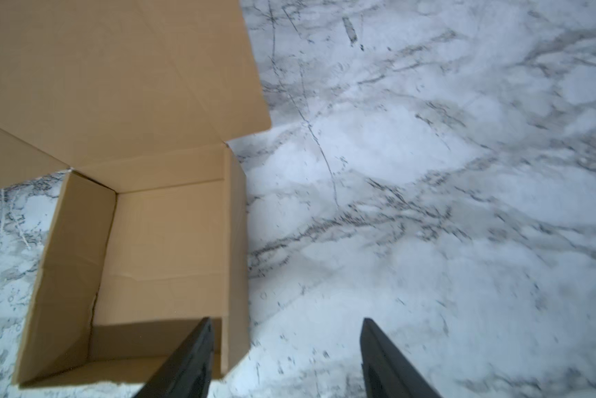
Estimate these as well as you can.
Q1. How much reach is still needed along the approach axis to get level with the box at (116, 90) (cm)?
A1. 9.0 cm

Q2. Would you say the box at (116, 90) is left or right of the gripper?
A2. left

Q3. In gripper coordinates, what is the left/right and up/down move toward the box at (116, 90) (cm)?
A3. 10.0 cm left, then 7.9 cm up

